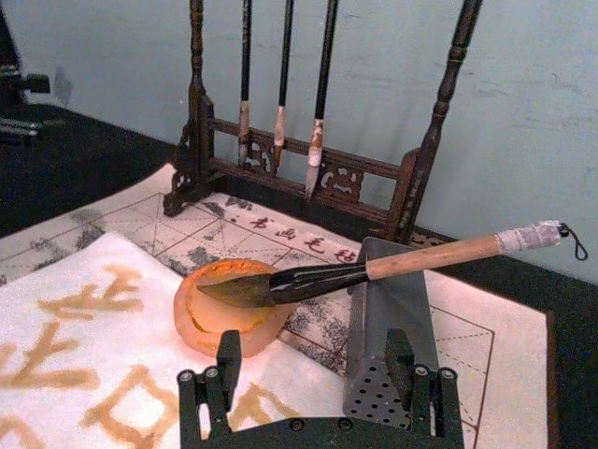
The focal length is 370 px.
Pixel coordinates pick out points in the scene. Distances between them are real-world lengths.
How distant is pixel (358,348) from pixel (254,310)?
~9.4 cm.
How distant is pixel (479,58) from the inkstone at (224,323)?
~34.6 cm.
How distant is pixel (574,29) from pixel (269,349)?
~37.4 cm.
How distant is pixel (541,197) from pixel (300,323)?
~28.9 cm.
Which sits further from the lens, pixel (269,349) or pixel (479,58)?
Pixel (479,58).
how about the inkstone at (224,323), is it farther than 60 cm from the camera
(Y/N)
N.
